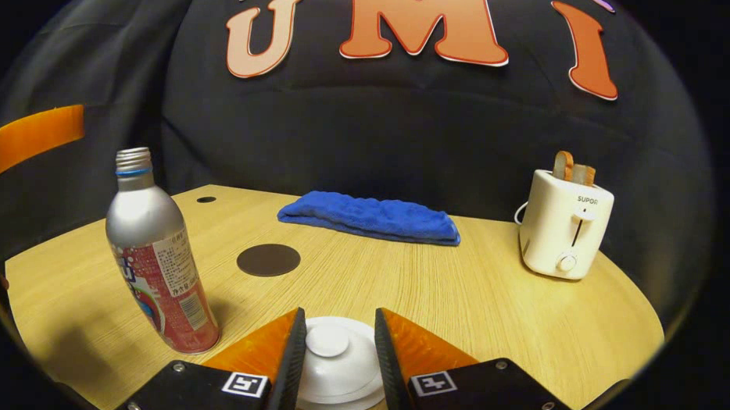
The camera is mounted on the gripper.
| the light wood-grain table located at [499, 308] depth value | 10.3 in. |
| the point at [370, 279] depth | 12.8 in. |
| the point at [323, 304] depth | 10.4 in. |
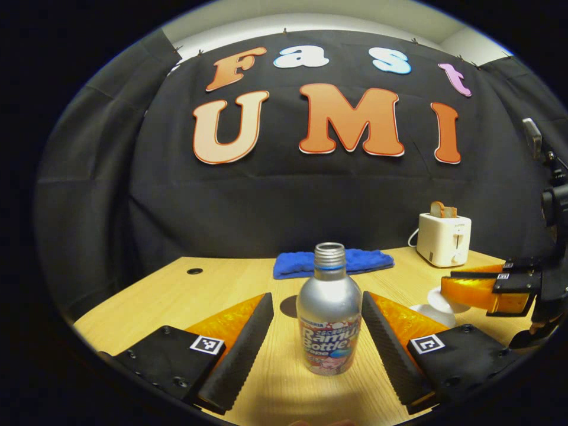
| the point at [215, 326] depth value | 3.6 in. |
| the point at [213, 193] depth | 22.7 in. |
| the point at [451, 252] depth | 13.3 in. |
